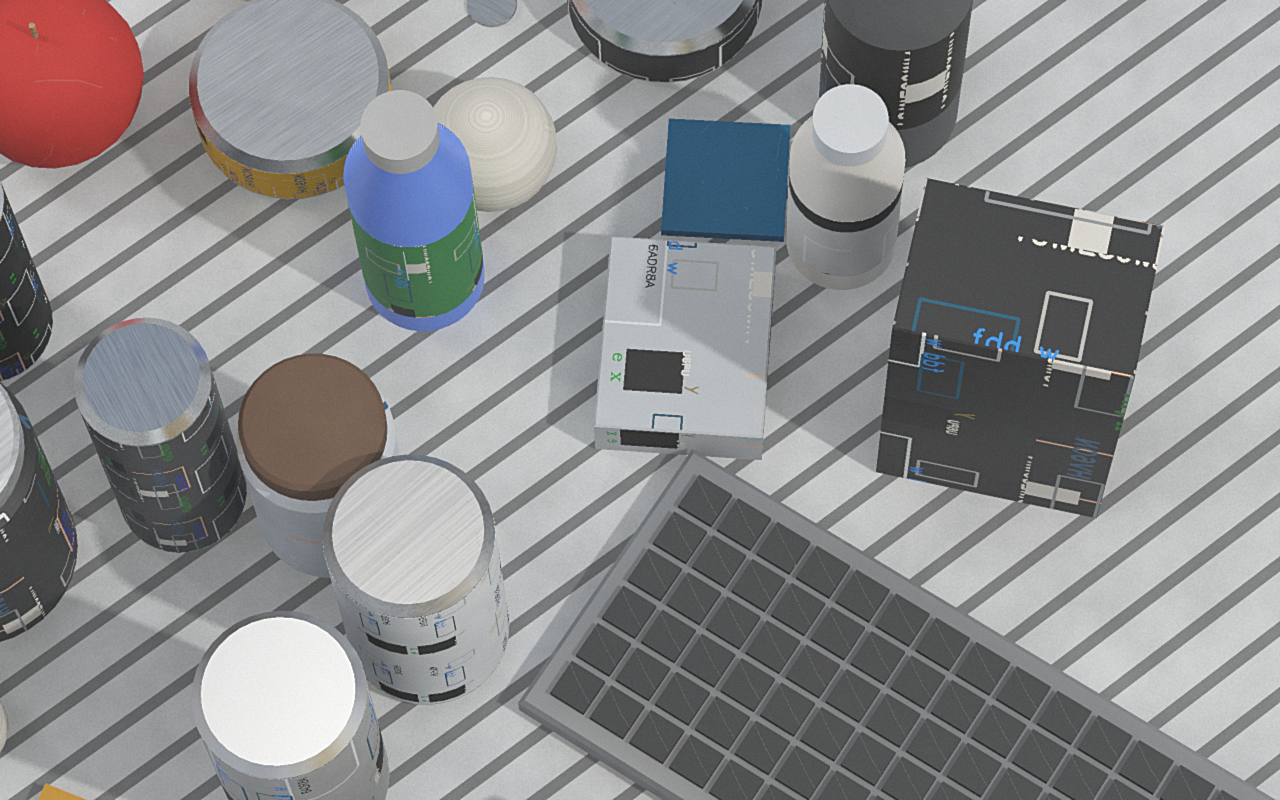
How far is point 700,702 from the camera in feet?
5.24

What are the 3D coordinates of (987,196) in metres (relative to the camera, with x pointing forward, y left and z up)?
(1.520, -0.133, 0.078)

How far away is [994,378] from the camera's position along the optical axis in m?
1.52

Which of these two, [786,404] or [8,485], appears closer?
[8,485]

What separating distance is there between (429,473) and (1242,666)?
348 millimetres

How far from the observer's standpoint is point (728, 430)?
1628 millimetres

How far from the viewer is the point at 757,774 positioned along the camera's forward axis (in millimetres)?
1589

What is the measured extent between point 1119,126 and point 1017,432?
195 mm

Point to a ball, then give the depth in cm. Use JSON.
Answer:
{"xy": [501, 139], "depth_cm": 164.7}

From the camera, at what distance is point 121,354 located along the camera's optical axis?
60.20 inches

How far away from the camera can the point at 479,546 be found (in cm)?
151.1

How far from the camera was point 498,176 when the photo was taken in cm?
165.1

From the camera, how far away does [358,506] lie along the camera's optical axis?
1518 millimetres

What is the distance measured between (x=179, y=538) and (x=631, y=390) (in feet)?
0.64

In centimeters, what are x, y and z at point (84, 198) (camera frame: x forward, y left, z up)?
(170.0, 23.8, 8.6)

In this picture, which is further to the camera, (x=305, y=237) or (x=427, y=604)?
(x=305, y=237)

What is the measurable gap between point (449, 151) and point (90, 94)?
175 mm
